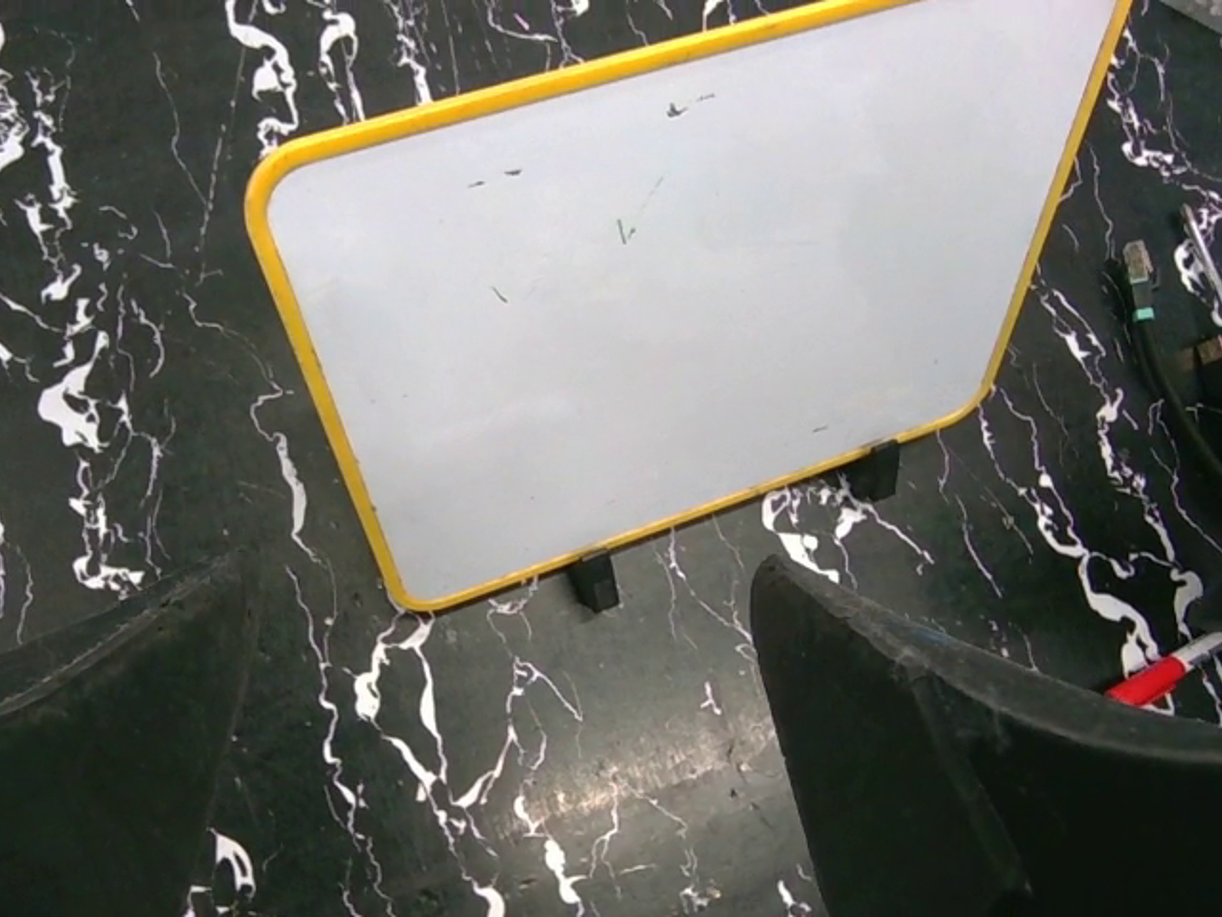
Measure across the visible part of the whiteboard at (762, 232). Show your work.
Physical size: about 29.6 cm
Endpoints: (314, 394), (1085, 117)
Size in pixels = sqrt((1085 - 314)^2 + (394 - 117)^2) = 819 px
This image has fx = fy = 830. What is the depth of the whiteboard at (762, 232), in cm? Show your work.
Depth = focal length * physical size / size in pixels = 830 * 29.6 / 819 = 30.0 cm
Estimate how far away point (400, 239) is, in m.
0.24
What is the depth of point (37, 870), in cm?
8.1
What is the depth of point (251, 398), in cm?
39.7
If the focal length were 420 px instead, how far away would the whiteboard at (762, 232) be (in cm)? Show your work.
Depth = focal length * physical size / size in pixels = 420 * 29.6 / 819 = 15.2 cm
